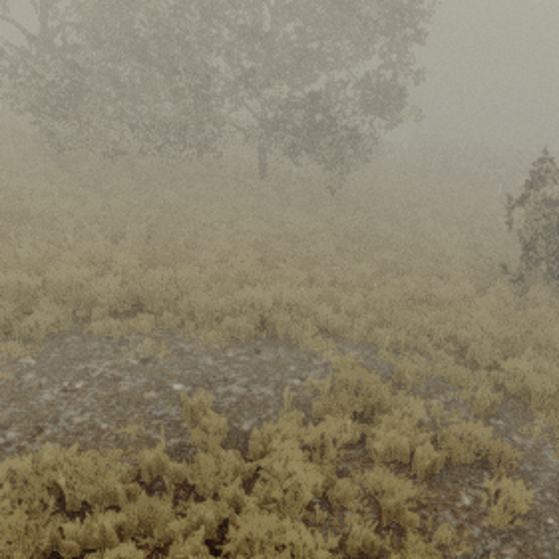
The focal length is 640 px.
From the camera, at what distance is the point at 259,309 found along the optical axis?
1271 centimetres

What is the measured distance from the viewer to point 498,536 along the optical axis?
6.66 m

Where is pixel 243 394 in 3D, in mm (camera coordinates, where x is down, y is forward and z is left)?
(1758, 9594, 494)

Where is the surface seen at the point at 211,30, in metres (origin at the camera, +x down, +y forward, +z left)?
(-7.41, 22.40, 1.79)

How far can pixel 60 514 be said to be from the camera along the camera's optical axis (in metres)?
6.30

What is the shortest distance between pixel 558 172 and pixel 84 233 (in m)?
11.3

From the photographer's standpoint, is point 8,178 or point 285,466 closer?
point 285,466

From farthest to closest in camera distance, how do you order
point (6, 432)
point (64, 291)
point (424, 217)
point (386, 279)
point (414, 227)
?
point (424, 217)
point (414, 227)
point (386, 279)
point (64, 291)
point (6, 432)

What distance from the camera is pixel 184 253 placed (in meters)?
15.3

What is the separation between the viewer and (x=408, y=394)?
922 cm

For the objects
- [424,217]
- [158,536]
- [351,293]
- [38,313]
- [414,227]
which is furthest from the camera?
[424,217]

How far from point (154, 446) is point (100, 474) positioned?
1236 mm

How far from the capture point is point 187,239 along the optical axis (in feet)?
54.2

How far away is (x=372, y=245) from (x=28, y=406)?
11.3m

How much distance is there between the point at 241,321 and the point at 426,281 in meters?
5.33

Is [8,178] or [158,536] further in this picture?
[8,178]

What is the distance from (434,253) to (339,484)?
11.3m

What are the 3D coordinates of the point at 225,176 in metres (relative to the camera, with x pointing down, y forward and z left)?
(-3.46, 24.76, 1.67)

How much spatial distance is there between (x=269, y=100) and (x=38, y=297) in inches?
502

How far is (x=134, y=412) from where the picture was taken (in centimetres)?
882

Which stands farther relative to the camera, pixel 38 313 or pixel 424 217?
pixel 424 217

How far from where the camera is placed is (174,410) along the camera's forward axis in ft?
29.4

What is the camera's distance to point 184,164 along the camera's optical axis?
2684cm
